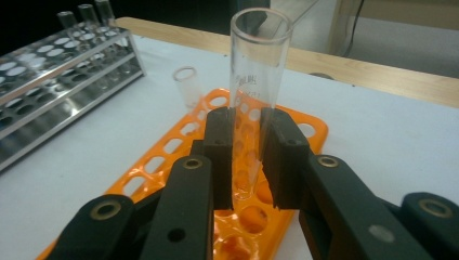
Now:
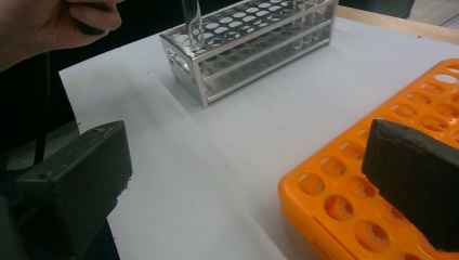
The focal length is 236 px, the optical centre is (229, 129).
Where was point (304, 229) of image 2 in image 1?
out of view
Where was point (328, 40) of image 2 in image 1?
[141, 72]
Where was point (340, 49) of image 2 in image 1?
[155, 79]
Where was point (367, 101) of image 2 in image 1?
hidden
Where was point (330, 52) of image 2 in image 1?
[145, 85]
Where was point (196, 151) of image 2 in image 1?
out of view
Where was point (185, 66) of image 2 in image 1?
out of view
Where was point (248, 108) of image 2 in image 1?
[35, 179]
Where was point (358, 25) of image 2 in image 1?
[178, 48]
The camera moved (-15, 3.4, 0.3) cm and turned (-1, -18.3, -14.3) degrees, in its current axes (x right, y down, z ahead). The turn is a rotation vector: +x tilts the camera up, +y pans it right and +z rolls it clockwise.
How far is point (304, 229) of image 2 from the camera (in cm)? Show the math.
Same point in image 1: out of view, so can't triangulate
Depth ≈ 15.9 cm
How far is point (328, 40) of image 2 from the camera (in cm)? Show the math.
Same point in image 1: (141, 72)
Lens distortion: small
With the camera's turn undone = (141, 72) rotated by (1, 18.3, 14.3) degrees = (235, 61)
Parallax in x = 235 - 328 = -93 px
Pixels from centre = 235 - 229 = 6 px
Depth = (focal length * move right - pixels from centre * move ahead) / parallax = (236 * (-15) - 6 * 0.3) / (-93) = (-3540 - 1.8) / (-93) = -3541.8 / (-93) = 38.1 cm
